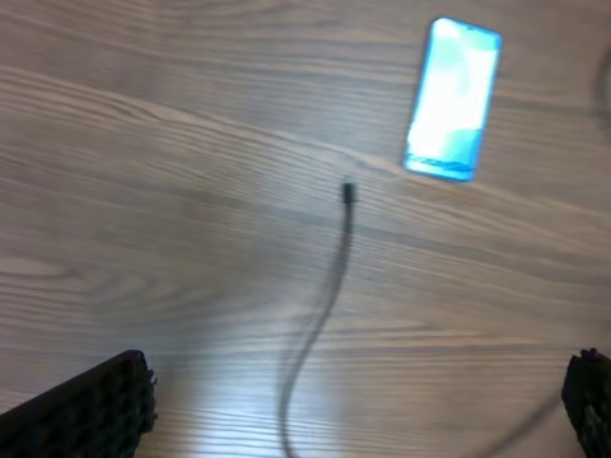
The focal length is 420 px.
<question>how far left or right do the fingers have to go to be in line with the phone at 444,138</question>
<answer>9.5 centimetres right</answer>
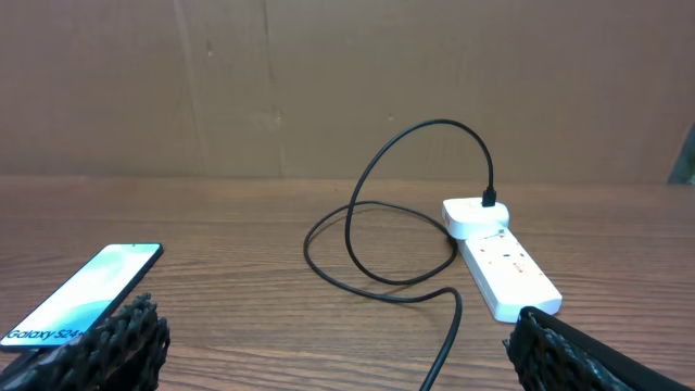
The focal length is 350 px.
<question>how far left or right do the fingers have to go to be in line with the phone at 83,302</question>
<answer>26.6 centimetres left</answer>
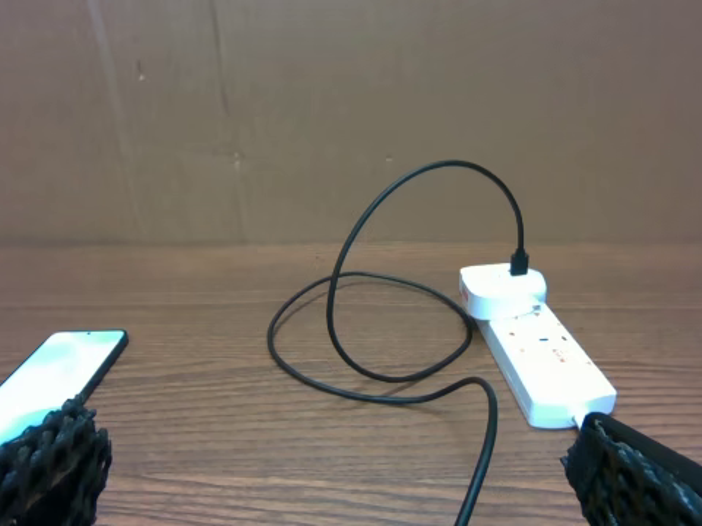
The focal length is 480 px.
<question>how far left or right do the fingers have to go to be in line with the phone at 60,373</question>
<answer>23.9 centimetres left</answer>
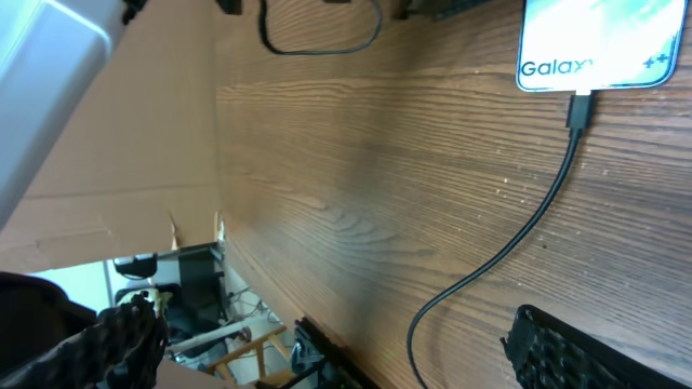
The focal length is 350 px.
<question>how far left or right do the fingers have to go to be in line with the phone at 599,43</question>
<answer>14.6 centimetres right</answer>
